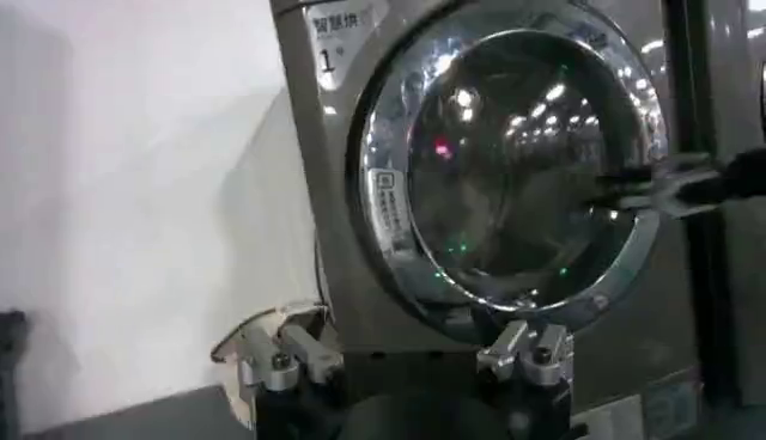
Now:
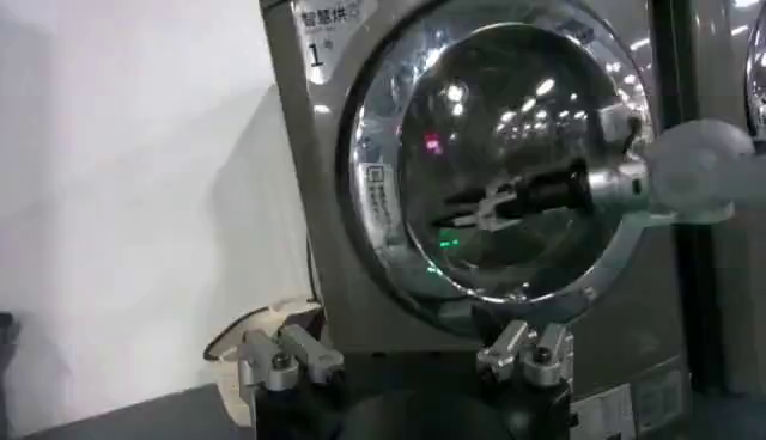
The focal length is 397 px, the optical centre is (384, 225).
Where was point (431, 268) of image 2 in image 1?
[439, 273]
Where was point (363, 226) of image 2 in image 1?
[372, 231]
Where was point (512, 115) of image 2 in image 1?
[522, 120]
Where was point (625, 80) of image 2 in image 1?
[636, 85]
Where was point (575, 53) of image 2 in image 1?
[586, 58]
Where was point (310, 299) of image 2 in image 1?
[318, 302]
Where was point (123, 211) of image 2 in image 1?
[134, 212]
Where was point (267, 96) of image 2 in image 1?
[277, 100]
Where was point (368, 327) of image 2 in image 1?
[375, 332]
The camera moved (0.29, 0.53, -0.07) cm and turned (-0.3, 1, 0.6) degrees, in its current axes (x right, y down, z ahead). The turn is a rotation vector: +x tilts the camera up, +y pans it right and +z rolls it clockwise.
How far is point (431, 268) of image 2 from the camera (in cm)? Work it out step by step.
Match in image 1: (439, 273)
Lens distortion: small
With the camera's turn undone = (439, 273) rotated by (0.3, -1, -0.6) degrees = (432, 270)
Shift in y = 270 - 268 = 2 px, too small to triangulate
Estimated depth ≈ 60.1 cm
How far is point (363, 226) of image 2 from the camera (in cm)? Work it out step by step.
Match in image 1: (372, 231)
Lens distortion: small
With the camera's turn undone = (372, 231) rotated by (0.3, -1, -0.6) degrees = (365, 229)
Shift in y = 229 - 226 = 3 px, too small to triangulate
Estimated depth ≈ 58.2 cm
